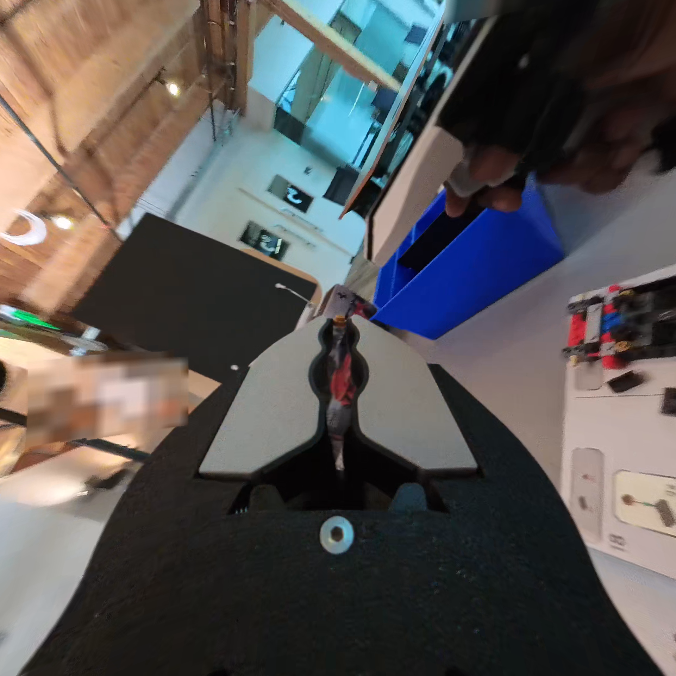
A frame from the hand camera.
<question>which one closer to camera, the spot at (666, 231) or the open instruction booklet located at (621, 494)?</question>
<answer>The open instruction booklet located at (621, 494).</answer>
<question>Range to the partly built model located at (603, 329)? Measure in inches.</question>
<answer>7.9 in.</answer>
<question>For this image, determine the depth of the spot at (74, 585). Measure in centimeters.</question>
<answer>357.8 cm.</answer>
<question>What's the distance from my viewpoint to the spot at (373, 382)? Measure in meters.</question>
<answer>0.088 m.</answer>
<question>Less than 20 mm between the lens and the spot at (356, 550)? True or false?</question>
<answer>False.</answer>
